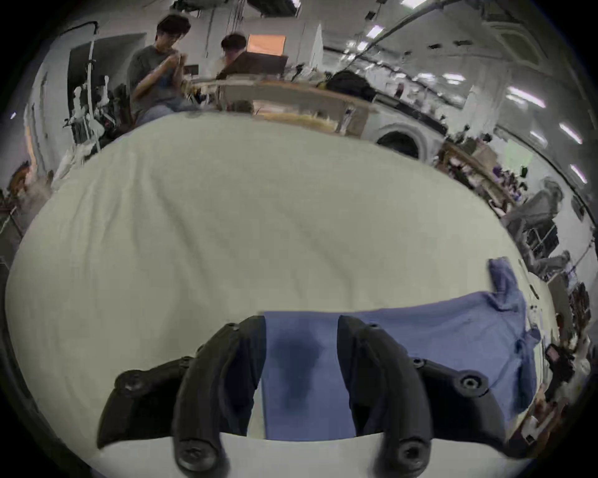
Q: How far apart are point column 218, row 325 and point column 344, row 201 in real space, point to point in m? No need to be exact.
A: 0.25
Q: How far apart are point column 345, row 293 and point column 434, row 268 in real space, point to point in m? No need to be exact.
A: 0.17
Q: How far apart are point column 182, row 162 and point column 317, row 330 in real space, point to point in m? No need to be exact.
A: 0.37
Q: Tell me if point column 434, row 268 is farther away than point column 317, row 330.
A: Yes
Q: Depth estimate for point column 345, row 293, please. Give it in m. No need to be exact.
A: 0.17
Q: Estimate how far from the lens point column 218, row 325 is. Give it in m. No need to be exact.
A: 0.13
